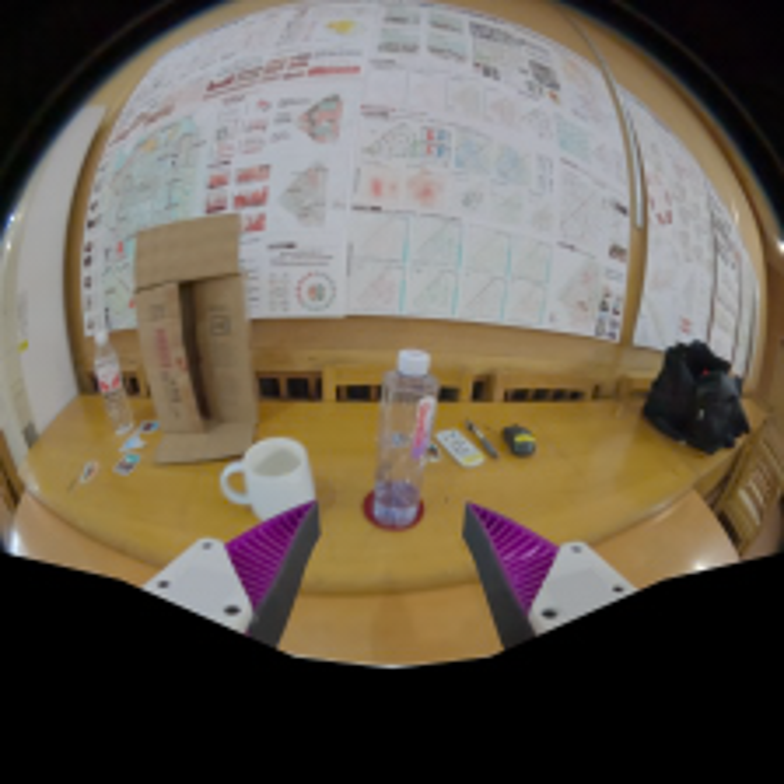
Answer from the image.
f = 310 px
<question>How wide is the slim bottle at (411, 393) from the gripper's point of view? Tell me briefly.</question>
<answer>Something like 5.3 centimeters.</answer>
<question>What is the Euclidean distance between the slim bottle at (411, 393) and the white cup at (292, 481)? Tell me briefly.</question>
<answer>Around 17.5 centimeters.</answer>
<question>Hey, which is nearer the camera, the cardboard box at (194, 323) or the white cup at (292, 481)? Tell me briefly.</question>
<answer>It's the white cup.</answer>
